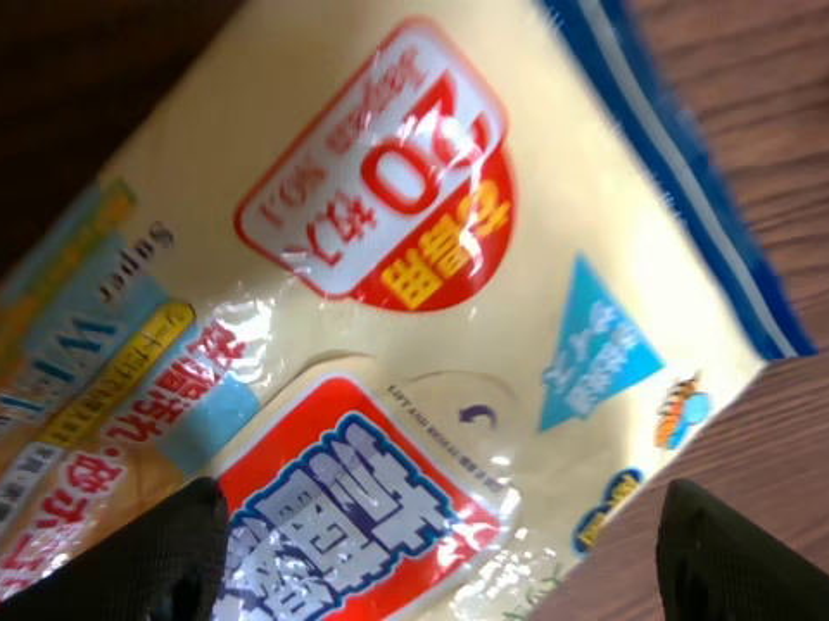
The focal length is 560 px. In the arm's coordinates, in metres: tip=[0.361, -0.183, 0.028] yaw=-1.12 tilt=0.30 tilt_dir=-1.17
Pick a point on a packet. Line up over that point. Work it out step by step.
Packet: pixel (394, 301)
Spot straight below the gripper: (397, 431)
Offset right in the picture ≈ 0.001 m
Offset up in the picture ≈ 0.027 m
Picture right, in the arm's axes = (cos(yaw), sin(yaw)) = (cos(-1.12), sin(-1.12)) = (0.436, -0.900)
Picture up, in the arm's axes = (-sin(yaw), cos(yaw)) = (0.900, 0.436)
Move = offset right · picture right + offset up · picture up = 0.001 · (0.436, -0.900) + 0.027 · (0.900, 0.436) = (0.025, 0.011) m
New position = tip + move = (0.361, -0.183) + (0.025, 0.011) = (0.386, -0.172) m
Length of the move = √(0.025² + 0.011²) = 0.027 m
Lined up before the move (within 0.02 m)? 0.027 ≥ 0.02, so no
